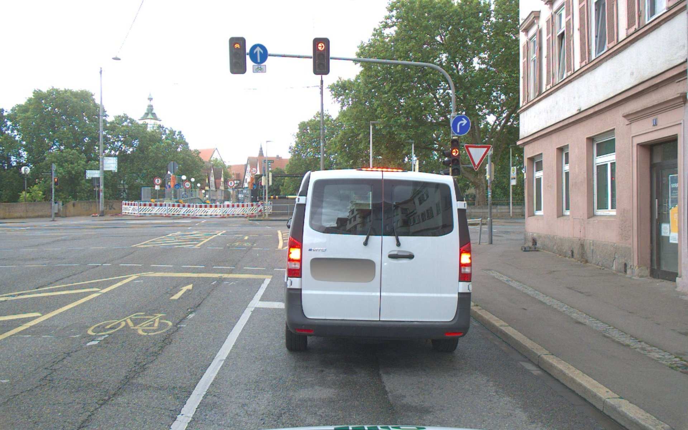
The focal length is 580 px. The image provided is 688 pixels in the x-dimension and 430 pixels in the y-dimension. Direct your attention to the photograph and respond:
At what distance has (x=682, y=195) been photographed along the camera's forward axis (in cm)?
1000

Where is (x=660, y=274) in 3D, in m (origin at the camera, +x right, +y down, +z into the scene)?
(6.00, 1.15, 11.15)

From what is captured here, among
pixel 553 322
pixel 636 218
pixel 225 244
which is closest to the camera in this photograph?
pixel 553 322

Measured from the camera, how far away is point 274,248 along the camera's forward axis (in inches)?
719

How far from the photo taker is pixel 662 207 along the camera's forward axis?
1089 cm

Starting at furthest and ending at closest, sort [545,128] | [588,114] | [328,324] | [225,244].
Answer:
[225,244]
[545,128]
[588,114]
[328,324]

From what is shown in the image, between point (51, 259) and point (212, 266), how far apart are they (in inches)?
183

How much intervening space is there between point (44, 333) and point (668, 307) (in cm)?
849

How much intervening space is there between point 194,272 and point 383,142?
33.3 metres

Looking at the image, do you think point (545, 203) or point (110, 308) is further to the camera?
point (545, 203)

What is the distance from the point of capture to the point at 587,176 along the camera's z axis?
14138 mm

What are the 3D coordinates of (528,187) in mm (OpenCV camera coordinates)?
(5885, -750, 19047)

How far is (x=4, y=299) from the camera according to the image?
889 centimetres

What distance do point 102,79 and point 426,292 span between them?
1820 inches

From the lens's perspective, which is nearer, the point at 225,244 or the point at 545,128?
the point at 545,128

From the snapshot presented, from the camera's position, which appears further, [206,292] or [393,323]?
[206,292]

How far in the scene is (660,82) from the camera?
412 inches

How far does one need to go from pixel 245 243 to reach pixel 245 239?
174 centimetres

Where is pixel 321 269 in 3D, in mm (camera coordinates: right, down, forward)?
(-260, 522, 5459)

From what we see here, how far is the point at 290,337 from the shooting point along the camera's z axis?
5313 millimetres

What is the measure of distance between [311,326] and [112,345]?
246 cm

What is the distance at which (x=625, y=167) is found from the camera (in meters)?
12.1

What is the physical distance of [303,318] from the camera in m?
5.34
